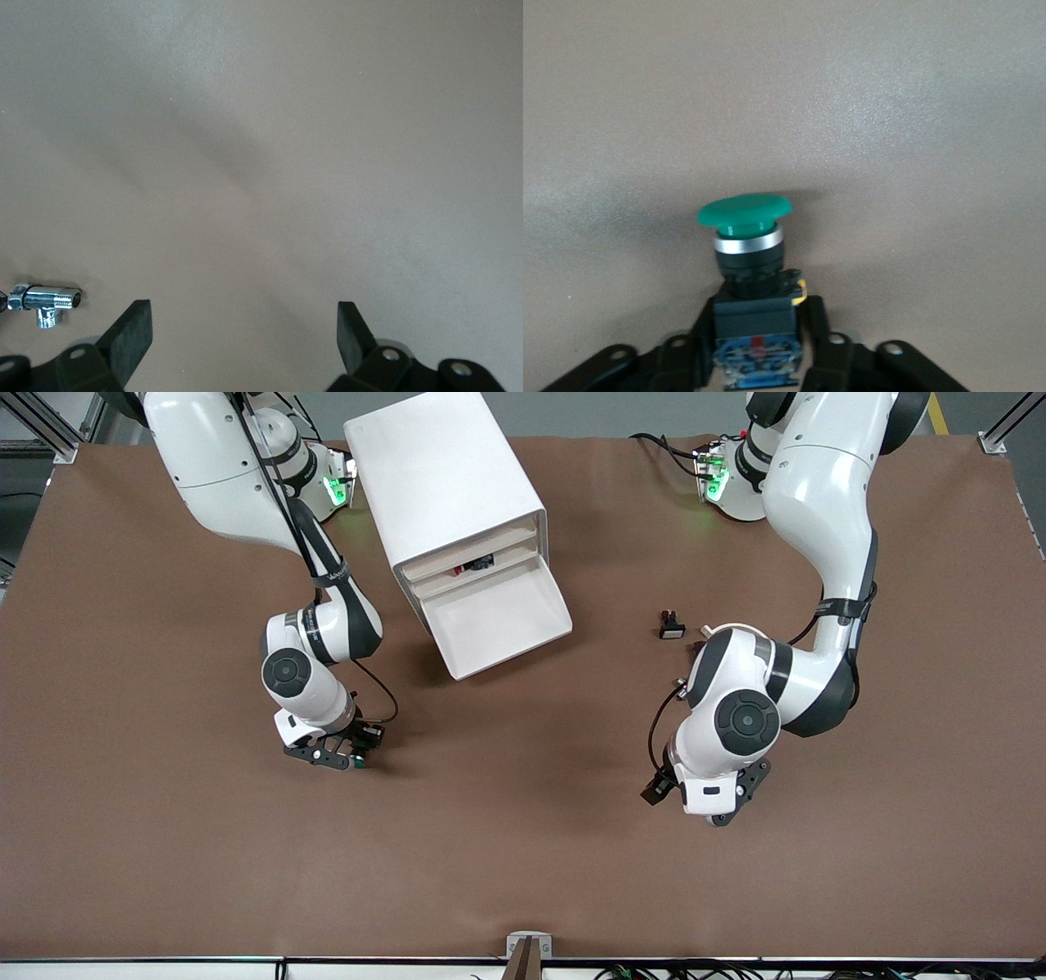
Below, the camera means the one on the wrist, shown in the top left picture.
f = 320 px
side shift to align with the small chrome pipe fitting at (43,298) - 20 centimeters to the left
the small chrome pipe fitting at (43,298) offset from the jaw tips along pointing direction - 13 centimeters
